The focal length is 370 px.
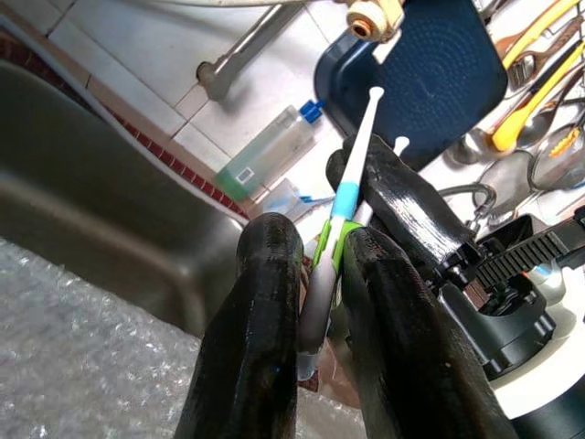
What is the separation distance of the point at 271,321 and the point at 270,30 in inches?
20.93

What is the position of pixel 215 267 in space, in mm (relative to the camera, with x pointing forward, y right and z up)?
(586, -128, -78)

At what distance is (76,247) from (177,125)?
225 millimetres

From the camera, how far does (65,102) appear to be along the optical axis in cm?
41.0

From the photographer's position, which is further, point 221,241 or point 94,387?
point 221,241

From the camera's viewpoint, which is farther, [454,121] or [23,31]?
[454,121]

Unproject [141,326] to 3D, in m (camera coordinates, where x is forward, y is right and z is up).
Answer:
(0.189, -0.080, -0.055)

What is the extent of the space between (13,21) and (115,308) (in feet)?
1.351

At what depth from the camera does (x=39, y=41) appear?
42.6 cm

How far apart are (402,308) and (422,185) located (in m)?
0.079

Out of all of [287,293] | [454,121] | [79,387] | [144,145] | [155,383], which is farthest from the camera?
[454,121]

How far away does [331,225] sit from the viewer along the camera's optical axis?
11.0cm

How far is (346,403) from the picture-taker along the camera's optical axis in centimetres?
41.0

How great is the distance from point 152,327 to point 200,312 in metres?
0.382

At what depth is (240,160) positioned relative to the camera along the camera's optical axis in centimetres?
58.4

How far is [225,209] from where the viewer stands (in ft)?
1.827

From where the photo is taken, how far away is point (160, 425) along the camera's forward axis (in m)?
0.164

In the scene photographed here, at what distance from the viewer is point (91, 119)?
0.429 metres

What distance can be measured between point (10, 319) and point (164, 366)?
0.240ft

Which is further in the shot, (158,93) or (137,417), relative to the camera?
(158,93)

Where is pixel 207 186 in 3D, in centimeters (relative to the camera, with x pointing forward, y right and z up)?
(56.3, -13.4, 4.9)

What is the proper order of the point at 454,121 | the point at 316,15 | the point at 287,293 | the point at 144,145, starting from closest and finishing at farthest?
the point at 287,293 → the point at 144,145 → the point at 316,15 → the point at 454,121

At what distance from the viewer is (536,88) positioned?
0.675 m
